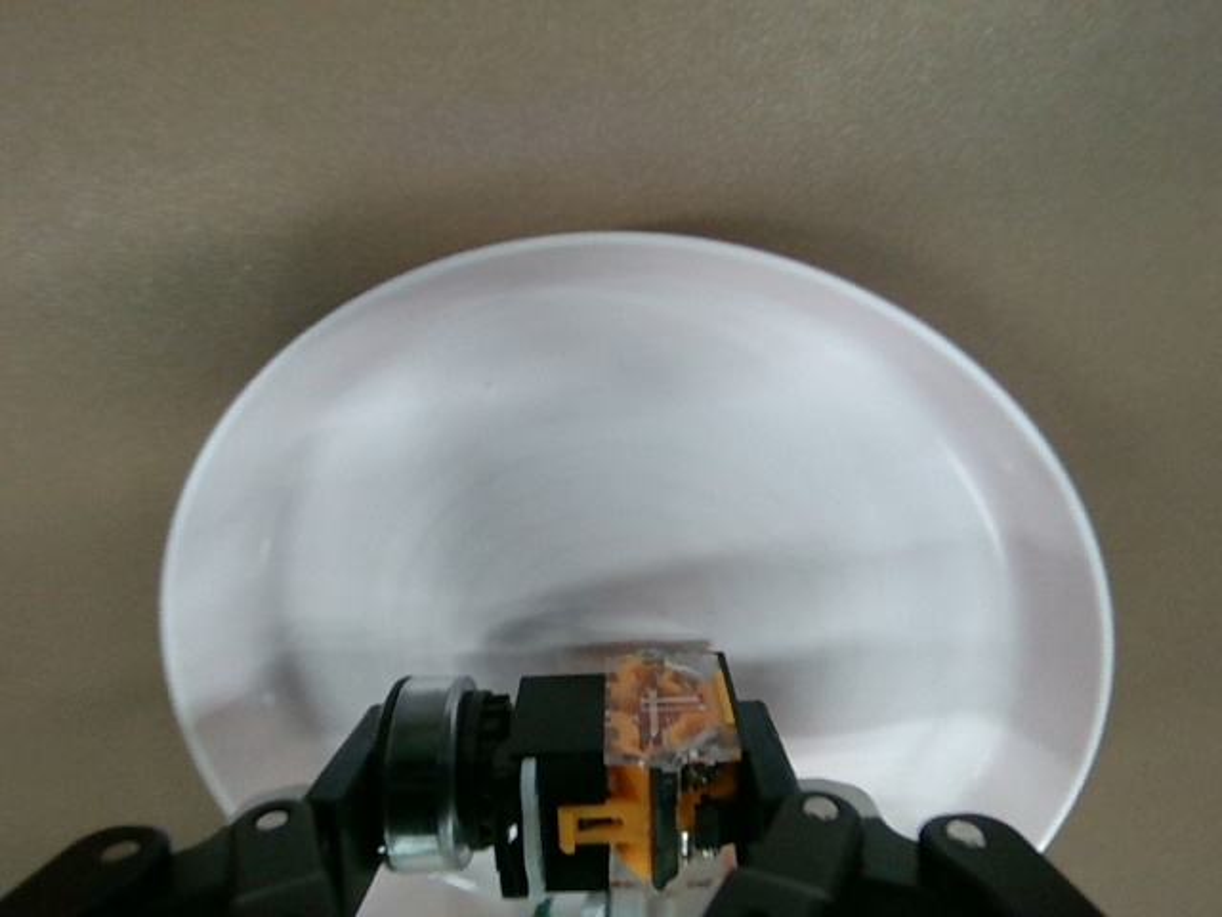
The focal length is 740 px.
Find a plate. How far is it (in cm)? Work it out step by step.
Position in the image: (548, 453)
Endpoints: (177, 511), (1096, 550)
Size in the image = √((1096 − 177)² + (550 − 511)²) = 920 px
Real size ≈ 16.4 cm
Depth = focal length × real size ÷ size in the image = 740 × 16.4 ÷ 920 = 13.2 cm
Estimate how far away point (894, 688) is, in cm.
15.7
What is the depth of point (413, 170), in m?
0.13
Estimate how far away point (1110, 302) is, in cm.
12.9
